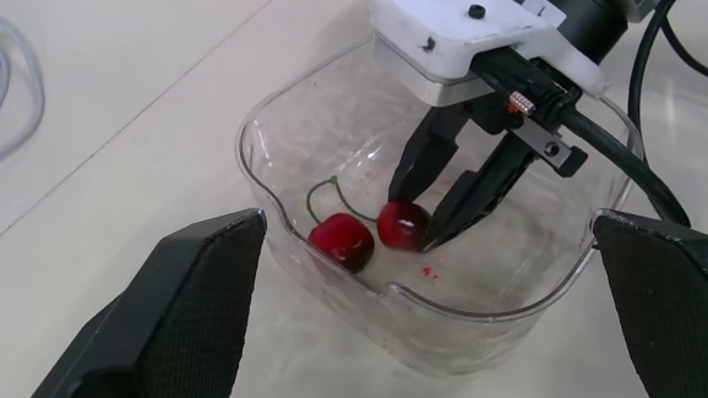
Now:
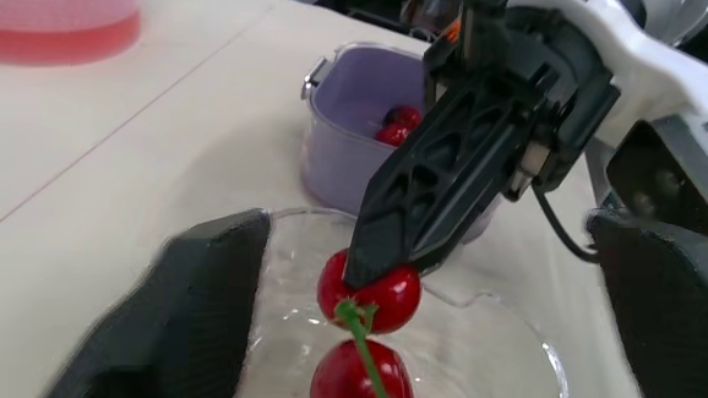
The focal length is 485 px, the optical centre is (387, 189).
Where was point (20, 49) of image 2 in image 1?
out of view
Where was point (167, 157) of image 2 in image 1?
[305, 21]
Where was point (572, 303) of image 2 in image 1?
[685, 132]
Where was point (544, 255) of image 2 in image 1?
[660, 92]
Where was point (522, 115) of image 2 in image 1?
moved
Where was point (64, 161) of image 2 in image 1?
[229, 27]
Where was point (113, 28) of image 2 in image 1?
out of view
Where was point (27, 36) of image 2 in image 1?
out of view
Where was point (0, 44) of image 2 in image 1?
out of view
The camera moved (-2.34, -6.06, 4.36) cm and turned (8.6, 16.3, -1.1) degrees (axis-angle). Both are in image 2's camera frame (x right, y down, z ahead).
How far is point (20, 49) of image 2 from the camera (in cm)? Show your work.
Match in image 1: out of view, so can't triangulate
Depth by eye ~ 36.9 cm
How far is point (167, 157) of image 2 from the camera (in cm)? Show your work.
Match in image 1: (305, 21)
Lens distortion: small
Corrected for the turn = (305, 21) rotated by (-8.6, -16.3, 1.1) degrees = (161, 85)
Shift in y = 85 - 157 = -72 px
Pixels from centre = 85 - 189 = -104 px
Depth = (focal length * move down - pixels from centre * move ahead) / shift = (485 * (-6.06) - (-104) * 4.36) / (-72) = (-2939.1 - (-453.44)) / (-72) = -2485.66 / (-72) = 34.5 cm
